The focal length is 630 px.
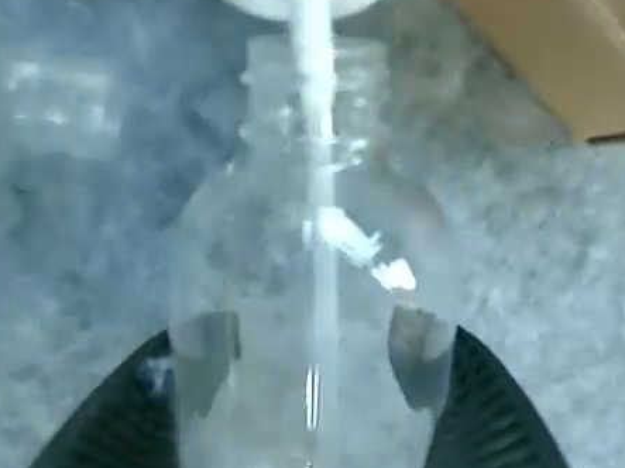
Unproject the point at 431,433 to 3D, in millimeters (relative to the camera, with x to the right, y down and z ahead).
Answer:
(18, 30, 96)

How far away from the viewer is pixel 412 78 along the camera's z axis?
0.451 feet

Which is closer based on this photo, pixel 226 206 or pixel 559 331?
pixel 226 206

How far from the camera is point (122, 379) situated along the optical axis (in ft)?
0.325

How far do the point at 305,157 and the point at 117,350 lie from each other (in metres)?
0.069

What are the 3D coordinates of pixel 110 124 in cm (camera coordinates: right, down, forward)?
(-4.1, -2.2, 13.1)

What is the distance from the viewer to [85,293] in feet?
0.434

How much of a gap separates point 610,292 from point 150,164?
0.354 feet

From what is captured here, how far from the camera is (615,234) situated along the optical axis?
146 mm

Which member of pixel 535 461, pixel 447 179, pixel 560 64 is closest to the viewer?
pixel 535 461

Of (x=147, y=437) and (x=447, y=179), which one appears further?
(x=447, y=179)

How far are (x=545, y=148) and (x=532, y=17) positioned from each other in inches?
1.47

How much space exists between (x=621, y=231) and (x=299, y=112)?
9.6 centimetres

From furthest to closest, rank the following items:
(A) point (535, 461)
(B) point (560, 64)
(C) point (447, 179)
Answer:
(C) point (447, 179) > (B) point (560, 64) > (A) point (535, 461)

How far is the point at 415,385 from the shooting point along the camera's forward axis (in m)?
0.097

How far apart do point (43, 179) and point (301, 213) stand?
6.6 centimetres

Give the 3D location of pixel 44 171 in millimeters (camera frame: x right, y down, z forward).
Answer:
(-54, -13, 130)

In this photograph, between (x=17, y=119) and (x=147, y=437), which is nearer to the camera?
(x=147, y=437)

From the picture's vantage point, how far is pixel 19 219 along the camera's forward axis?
130 millimetres

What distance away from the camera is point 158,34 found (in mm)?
130

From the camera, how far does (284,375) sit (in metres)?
0.093

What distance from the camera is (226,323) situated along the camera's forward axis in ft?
0.308
